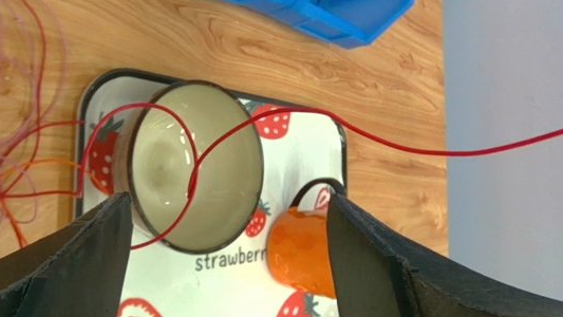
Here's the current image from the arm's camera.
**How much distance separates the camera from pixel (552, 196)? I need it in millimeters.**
Somewhere near 830mm.

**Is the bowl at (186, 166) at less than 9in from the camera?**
no

